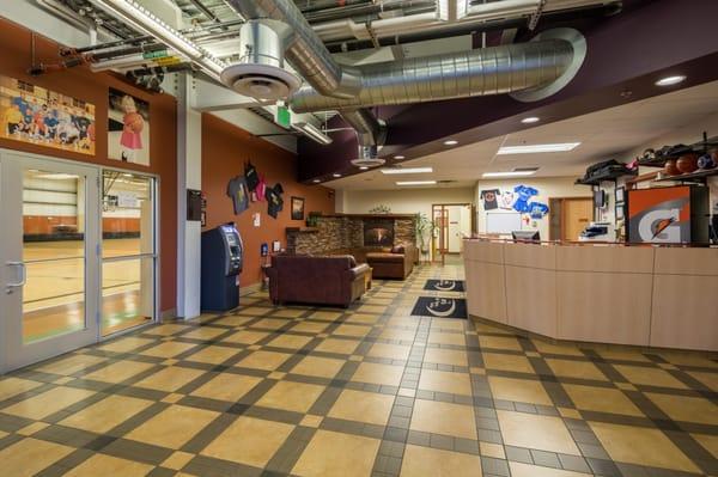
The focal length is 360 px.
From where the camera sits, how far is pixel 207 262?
18.5ft

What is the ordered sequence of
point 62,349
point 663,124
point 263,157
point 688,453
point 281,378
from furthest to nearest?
1. point 263,157
2. point 663,124
3. point 62,349
4. point 281,378
5. point 688,453

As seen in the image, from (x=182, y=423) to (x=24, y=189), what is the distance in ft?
9.31

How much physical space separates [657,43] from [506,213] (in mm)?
8051

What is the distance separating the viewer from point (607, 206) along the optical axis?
24.7ft

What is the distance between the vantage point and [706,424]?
7.98 feet

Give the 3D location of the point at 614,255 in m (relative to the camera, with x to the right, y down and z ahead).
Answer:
(2.72, 0.18, 3.82)

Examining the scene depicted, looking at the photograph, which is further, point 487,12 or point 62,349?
point 62,349

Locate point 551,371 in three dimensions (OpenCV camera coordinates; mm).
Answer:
(1798, 1243, 3354)

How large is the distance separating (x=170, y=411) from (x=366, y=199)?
11.4 metres

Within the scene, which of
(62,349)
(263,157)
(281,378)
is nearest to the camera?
(281,378)

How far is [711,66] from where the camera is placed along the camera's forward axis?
2676 millimetres

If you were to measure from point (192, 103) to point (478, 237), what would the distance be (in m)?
4.57

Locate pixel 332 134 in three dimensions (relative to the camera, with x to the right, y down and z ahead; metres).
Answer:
(-0.58, -2.23, 7.68)

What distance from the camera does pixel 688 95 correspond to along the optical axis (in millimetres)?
3744

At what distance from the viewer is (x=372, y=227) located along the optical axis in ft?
41.9

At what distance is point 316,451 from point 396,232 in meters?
10.5

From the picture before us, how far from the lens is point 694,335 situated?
3670 millimetres

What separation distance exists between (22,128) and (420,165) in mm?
6366

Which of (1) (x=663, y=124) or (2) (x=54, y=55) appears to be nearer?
(2) (x=54, y=55)

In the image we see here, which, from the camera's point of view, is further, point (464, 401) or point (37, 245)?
point (37, 245)

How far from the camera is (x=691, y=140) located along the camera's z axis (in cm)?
486

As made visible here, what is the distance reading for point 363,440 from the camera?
2.27 m
